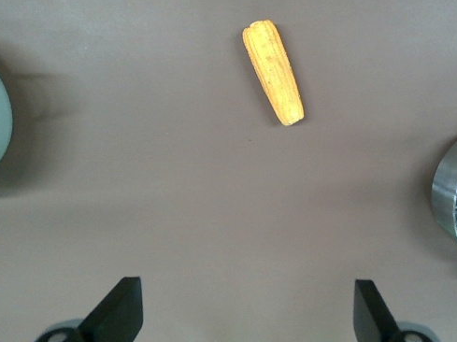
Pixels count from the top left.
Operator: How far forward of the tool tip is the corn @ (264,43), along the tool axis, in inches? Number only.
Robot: 14.2
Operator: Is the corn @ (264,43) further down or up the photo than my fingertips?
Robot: up
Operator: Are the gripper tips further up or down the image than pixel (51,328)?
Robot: up
